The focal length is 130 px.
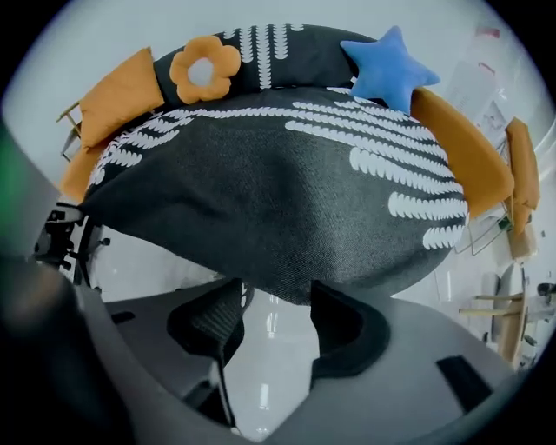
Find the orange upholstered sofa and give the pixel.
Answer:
(460,156)

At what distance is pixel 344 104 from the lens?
0.273 meters

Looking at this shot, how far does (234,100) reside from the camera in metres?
0.313
